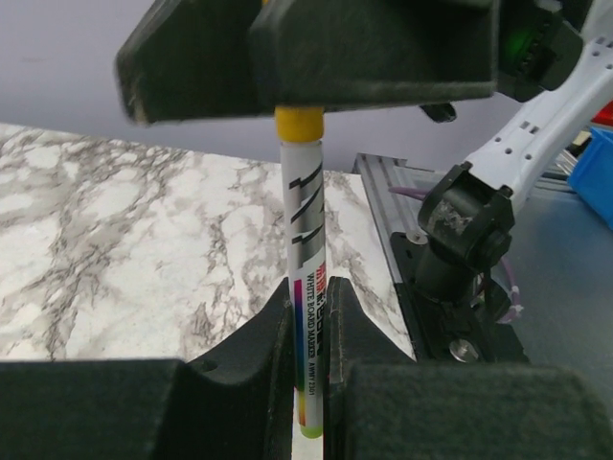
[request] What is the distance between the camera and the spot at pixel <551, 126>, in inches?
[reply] The spot at pixel <551, 126> sits about 14.3 in away.
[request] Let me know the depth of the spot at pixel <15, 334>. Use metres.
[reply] Maybe 0.346 m.
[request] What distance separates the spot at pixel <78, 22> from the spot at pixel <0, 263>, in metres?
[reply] Just about 0.332 m.
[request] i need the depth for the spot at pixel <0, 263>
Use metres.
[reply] 0.401 m or so.
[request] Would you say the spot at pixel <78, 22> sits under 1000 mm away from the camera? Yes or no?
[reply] yes
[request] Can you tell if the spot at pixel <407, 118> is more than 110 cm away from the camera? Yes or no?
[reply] no
